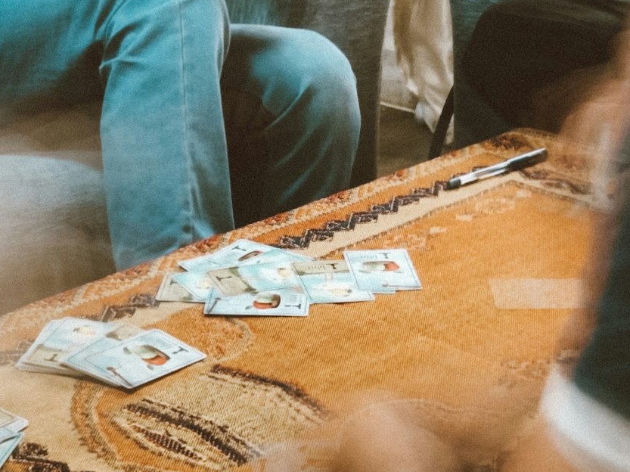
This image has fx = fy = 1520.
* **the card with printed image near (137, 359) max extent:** 0.1 m.
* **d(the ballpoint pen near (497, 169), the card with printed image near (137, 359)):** 0.5 m.
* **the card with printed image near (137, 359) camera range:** 1.1 m.
